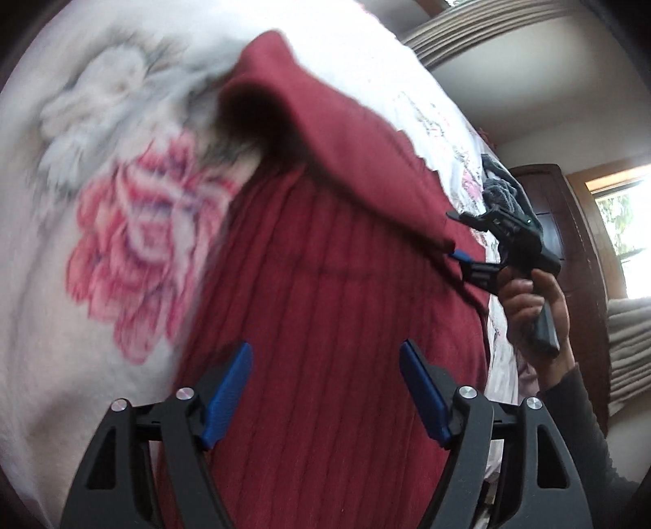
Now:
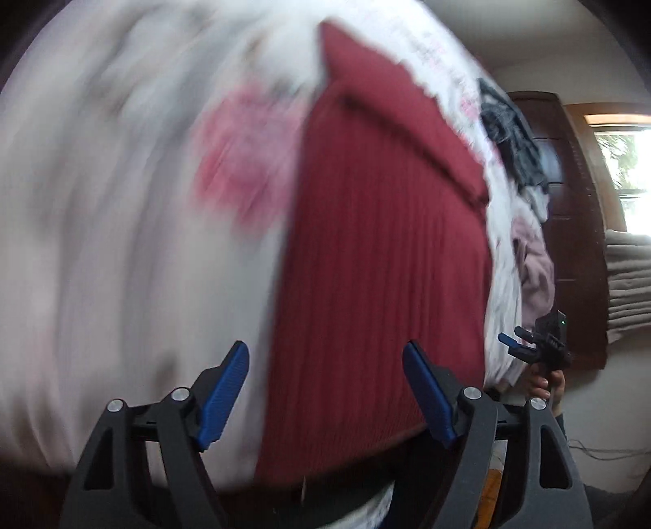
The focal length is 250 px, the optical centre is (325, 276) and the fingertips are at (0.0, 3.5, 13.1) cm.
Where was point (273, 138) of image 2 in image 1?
[197, 209]
